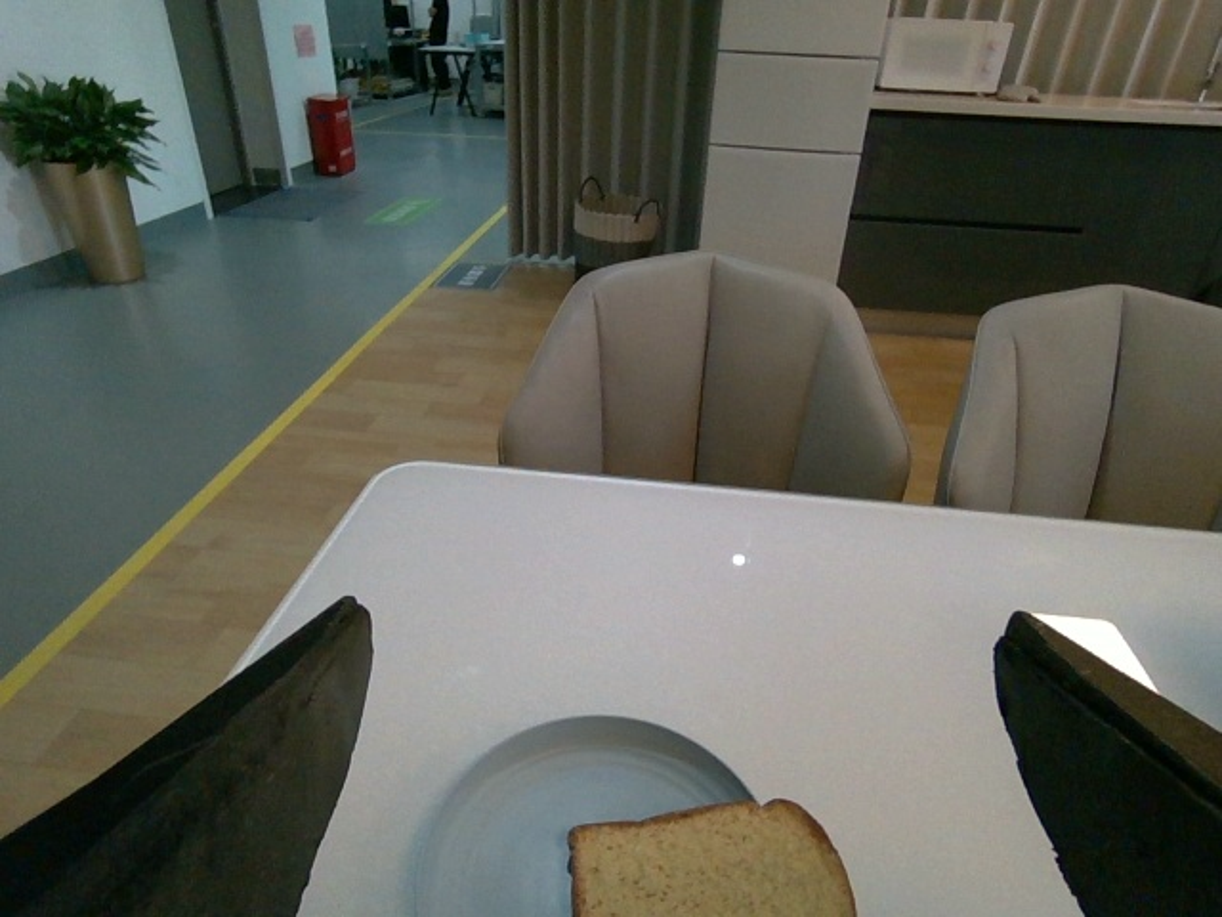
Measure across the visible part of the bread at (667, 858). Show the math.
True size ≈ 14.5 cm
Edges: (571, 858), (839, 858)
Size in pixels = 839 - 571 = 268 px
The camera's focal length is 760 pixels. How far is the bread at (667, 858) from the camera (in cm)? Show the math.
Depth = focal length · true size / size in pixels = 760 · 14.5 / 268 = 41.1 cm
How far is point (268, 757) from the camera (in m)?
0.075
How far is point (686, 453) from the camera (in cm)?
97.3
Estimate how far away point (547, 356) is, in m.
0.894
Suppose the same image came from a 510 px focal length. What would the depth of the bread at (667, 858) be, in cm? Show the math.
Depth = focal length · true size / size in pixels = 510 · 14.5 / 268 = 27.6 cm
